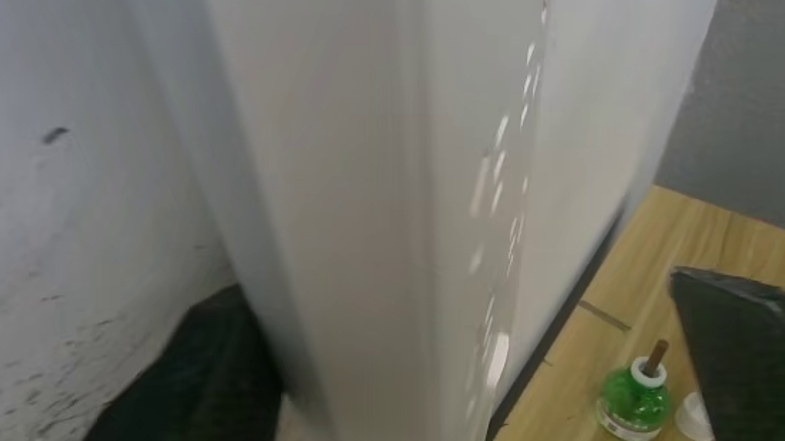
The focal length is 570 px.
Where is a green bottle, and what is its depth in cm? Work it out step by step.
Position in the image: (633, 405)
Endpoints: (602, 394), (667, 390)
Size in pixels = sqrt((667 - 602)^2 + (394 - 390)^2) = 65 px
Physical size ≈ 3.9 cm
Depth = focal length * physical size / size in pixels = 570 * 3.9 / 65 = 34.2 cm
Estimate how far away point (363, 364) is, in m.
0.075
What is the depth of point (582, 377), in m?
0.401
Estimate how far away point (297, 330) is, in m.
0.071
